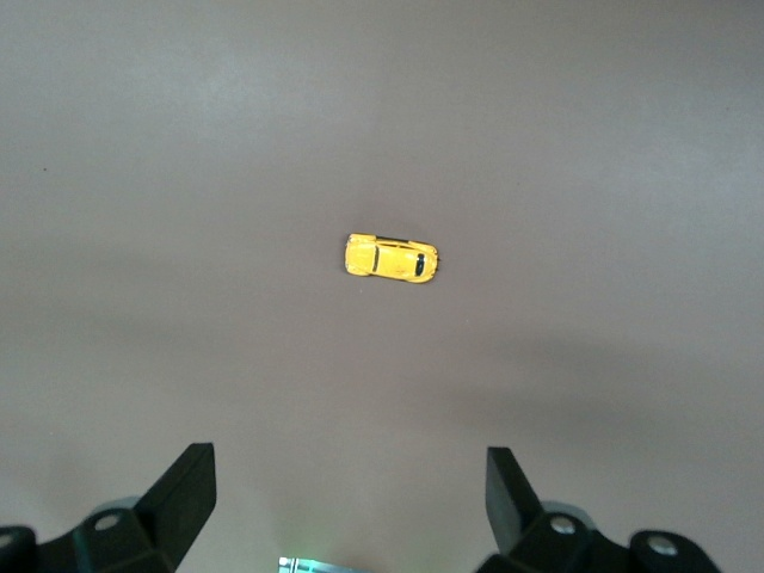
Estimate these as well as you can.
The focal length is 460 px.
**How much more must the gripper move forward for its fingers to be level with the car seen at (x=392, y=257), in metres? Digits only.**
0.360

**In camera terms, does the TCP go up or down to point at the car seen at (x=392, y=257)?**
up

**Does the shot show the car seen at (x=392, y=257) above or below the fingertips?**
above

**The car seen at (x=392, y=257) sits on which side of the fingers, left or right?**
right

